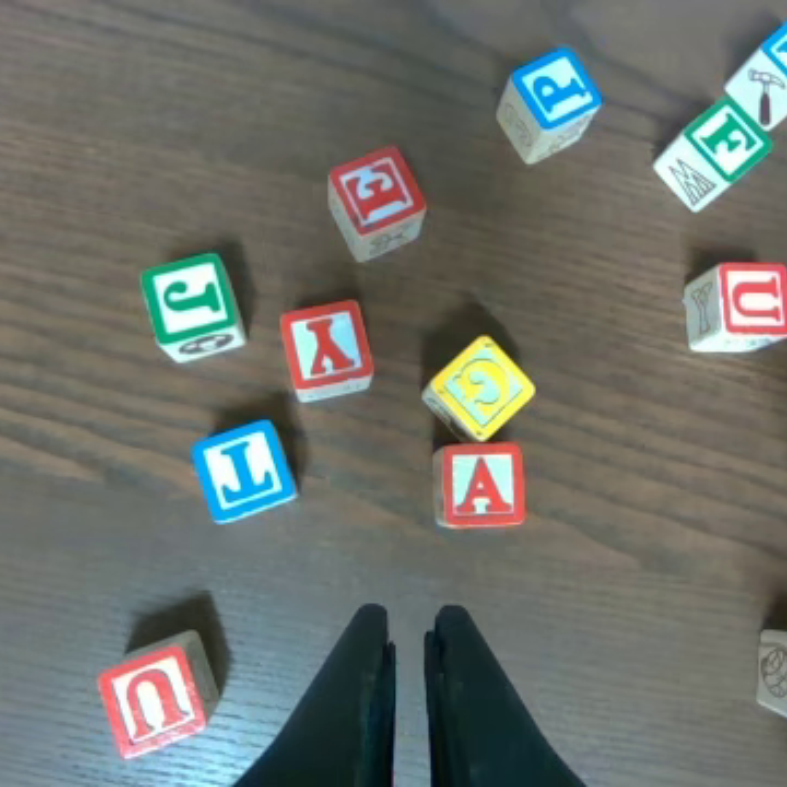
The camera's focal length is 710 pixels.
Prompt: What's the yellow cube located at (479, 390)'s width in inches?
Response: 1.3 inches

Prompt: open gripper how much for the blue-lettered wooden cube located at (241, 462) in inches?
Response: 1.2 inches

